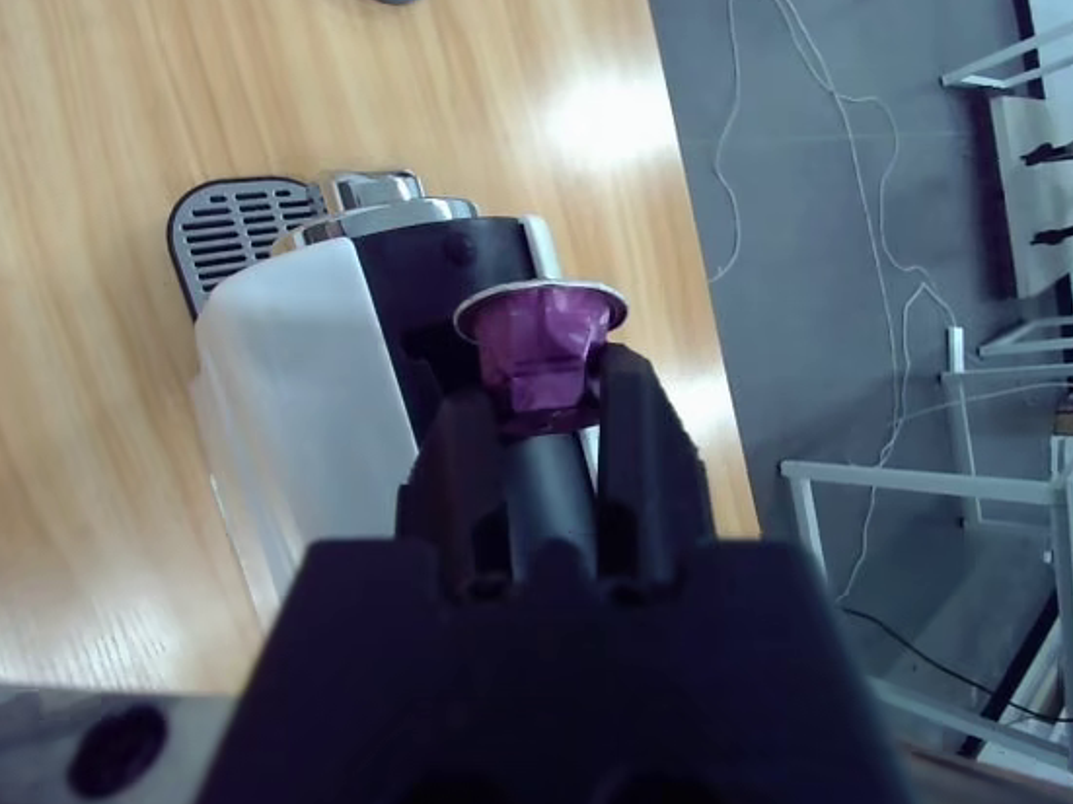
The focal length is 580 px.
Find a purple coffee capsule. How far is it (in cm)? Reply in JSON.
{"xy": [540, 329], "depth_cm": 11.3}
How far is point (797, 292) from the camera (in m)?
1.958
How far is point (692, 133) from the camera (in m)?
1.661
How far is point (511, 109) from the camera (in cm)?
41.8
